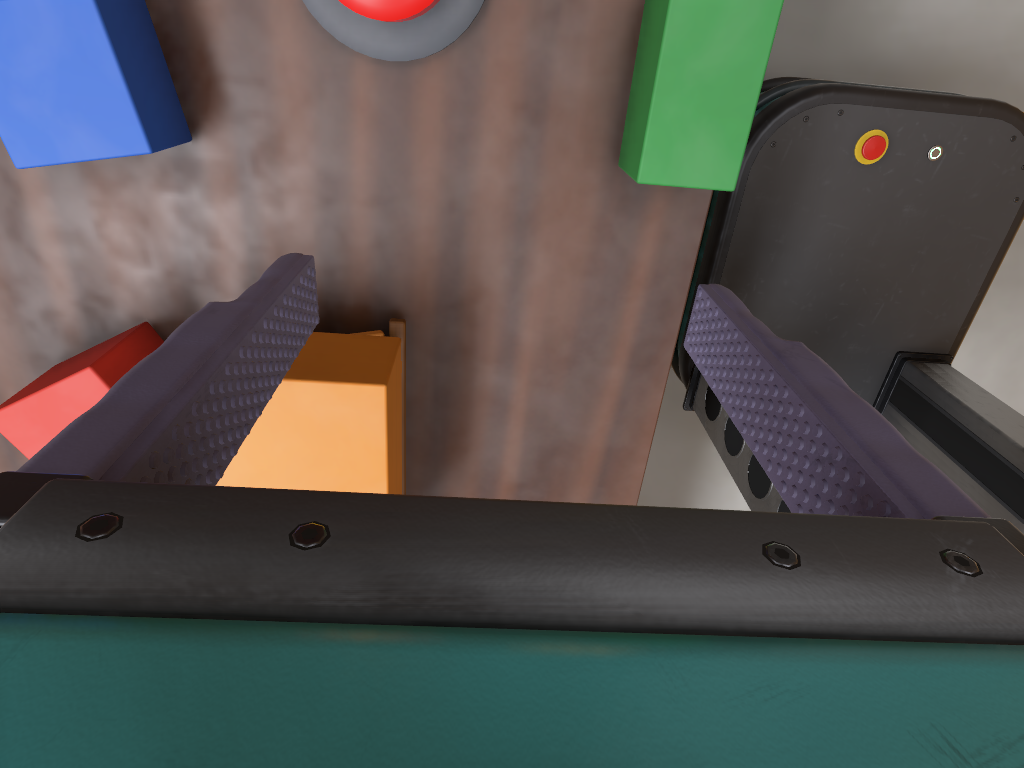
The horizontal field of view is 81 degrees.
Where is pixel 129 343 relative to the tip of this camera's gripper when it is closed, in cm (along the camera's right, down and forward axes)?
(-26.7, 0.0, 21.3)

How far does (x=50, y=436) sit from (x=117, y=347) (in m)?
0.074

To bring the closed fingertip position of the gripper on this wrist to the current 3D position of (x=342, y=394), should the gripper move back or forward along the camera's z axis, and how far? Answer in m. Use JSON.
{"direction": "forward", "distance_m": 0.155}

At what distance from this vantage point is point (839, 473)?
12.0 cm

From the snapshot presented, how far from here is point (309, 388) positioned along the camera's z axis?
1.178ft

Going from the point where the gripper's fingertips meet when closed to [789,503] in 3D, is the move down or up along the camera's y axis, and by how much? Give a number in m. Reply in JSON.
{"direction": "down", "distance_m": 0.056}

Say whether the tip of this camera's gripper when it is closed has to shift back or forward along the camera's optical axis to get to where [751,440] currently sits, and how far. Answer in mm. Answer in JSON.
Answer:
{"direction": "back", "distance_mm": 46}

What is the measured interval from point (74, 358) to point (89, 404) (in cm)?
7.5

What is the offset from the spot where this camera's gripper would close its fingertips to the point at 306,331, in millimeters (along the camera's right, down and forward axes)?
(-64, 11, -16)

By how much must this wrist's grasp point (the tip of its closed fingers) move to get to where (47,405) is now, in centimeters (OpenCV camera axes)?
(-30.4, 4.2, 18.7)

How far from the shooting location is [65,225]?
41.0 centimetres

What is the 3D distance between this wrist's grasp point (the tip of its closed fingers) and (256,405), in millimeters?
90

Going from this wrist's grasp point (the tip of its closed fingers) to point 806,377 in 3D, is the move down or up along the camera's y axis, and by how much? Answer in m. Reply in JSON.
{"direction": "down", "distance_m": 0.027}

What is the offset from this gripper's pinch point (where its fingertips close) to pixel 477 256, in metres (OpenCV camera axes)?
(-0.023, -0.064, 0.224)

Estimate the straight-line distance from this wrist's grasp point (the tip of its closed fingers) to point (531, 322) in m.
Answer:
0.251

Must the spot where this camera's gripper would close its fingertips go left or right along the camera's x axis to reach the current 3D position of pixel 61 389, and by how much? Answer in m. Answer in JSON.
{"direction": "left", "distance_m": 0.291}

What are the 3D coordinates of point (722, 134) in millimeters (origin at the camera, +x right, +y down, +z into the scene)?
(119, -141, 339)

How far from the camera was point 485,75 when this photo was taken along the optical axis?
14.71 inches

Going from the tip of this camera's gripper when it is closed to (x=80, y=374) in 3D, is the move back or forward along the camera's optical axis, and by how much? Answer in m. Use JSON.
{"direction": "forward", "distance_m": 0.176}
